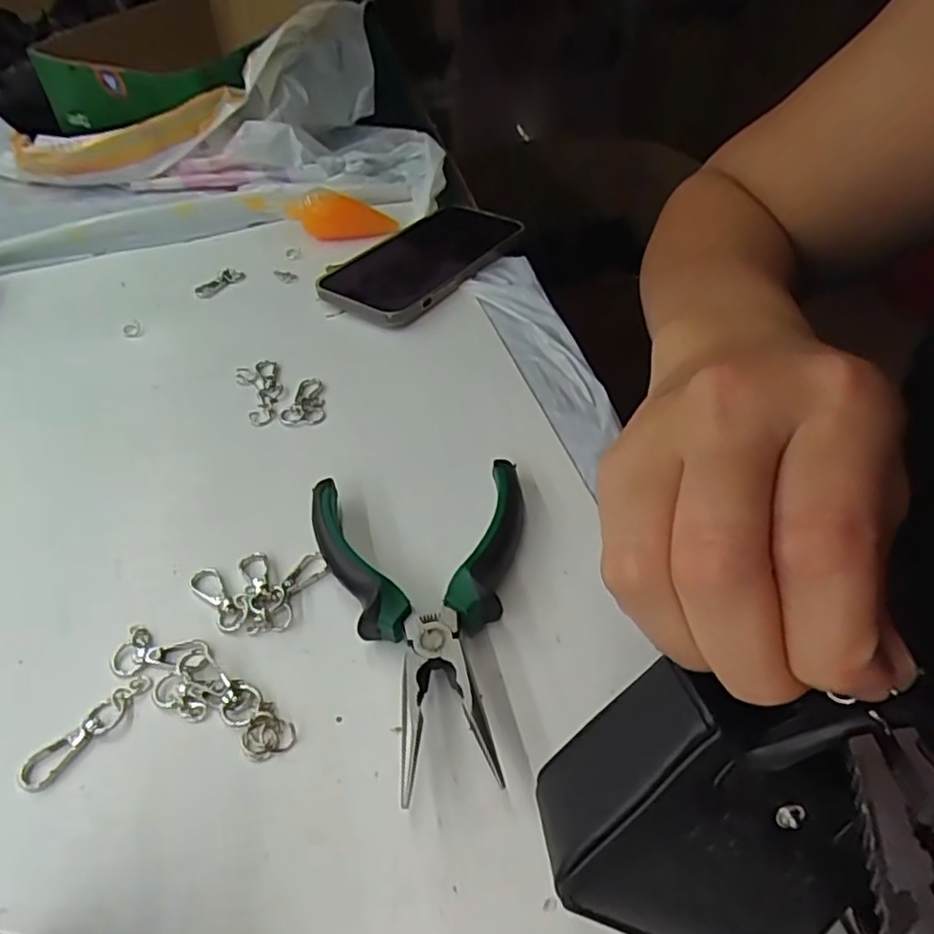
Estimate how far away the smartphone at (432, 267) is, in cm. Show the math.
Opposite edges: (343, 311), (508, 217)
Physical size parallel to the image plane ≈ 13.9 cm
Size in pixels = √((508 − 343)² + (311 − 217)²) = 190 px
Focal length ≈ 670 px
Depth = focal length × physical size / size in pixels = 670 × 13.9 / 190 = 49.0 cm
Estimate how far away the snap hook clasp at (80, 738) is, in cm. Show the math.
Opposite edges: (20, 787), (150, 682)
Physical size parallel to the image plane ≈ 6.4 cm
Size in pixels = √((150 − 20)² + (787 − 682)²) = 167 px
Depth = focal length × physical size / size in pixels = 670 × 6.4 / 167 = 25.7 cm
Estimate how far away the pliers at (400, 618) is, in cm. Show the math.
Opposite edges: (507, 461), (404, 809)
Physical size parallel to the image plane ≈ 14.9 cm
Size in pixels = √((507 − 404)² + (809 − 461)²) = 363 px
Depth = focal length × physical size / size in pixels = 670 × 14.9 / 363 = 27.5 cm
